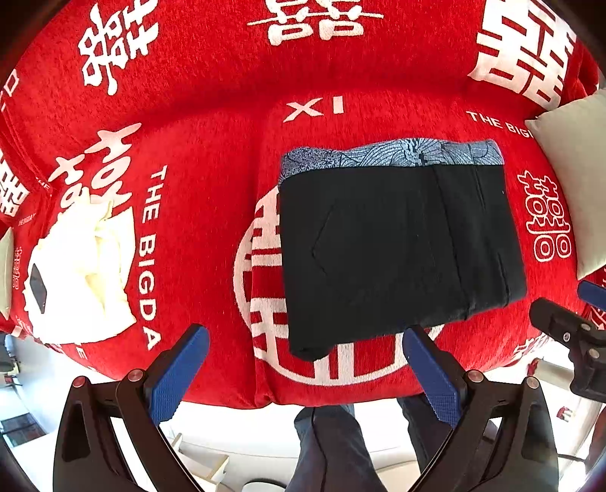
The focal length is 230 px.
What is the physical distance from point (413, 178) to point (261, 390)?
30.5cm

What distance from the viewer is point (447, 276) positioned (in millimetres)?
177

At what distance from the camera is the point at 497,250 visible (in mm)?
167

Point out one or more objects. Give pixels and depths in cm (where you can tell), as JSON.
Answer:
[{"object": "white crumpled cloth", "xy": [87, 265]}, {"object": "blue patterned lining band", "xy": [390, 153]}, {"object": "compact rectangle", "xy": [398, 257], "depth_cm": 18.5}]

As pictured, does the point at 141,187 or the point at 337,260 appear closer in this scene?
the point at 337,260

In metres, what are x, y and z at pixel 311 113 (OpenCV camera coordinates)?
(0.012, -0.224, 0.316)

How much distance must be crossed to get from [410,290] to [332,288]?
0.217 ft

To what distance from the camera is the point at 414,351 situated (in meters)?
0.093

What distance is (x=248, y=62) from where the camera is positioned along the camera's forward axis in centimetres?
26.5

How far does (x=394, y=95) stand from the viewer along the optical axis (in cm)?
30.0

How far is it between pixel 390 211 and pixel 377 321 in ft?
0.311

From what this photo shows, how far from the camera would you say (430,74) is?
261 millimetres

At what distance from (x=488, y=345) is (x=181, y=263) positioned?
0.428 m

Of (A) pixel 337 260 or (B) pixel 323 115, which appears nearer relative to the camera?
(A) pixel 337 260

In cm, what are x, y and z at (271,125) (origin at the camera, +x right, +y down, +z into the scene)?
(-5.2, -21.0, 32.8)

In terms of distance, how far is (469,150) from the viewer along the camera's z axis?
6.83 inches

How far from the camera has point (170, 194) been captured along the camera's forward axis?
0.992 feet

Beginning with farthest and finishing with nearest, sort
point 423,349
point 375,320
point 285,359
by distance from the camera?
point 285,359 > point 375,320 > point 423,349
